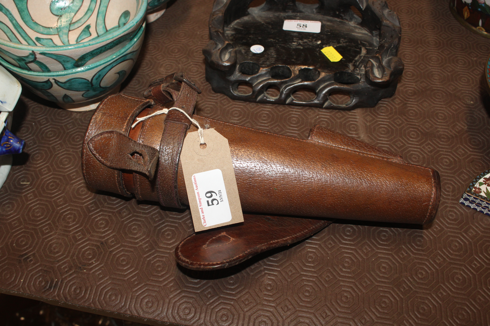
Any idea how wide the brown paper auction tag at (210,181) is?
approximately 4.2 centimetres
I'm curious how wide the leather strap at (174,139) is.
approximately 1.9 centimetres
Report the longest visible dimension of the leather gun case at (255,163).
approximately 31.4 centimetres
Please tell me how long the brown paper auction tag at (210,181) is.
approximately 8.2 centimetres
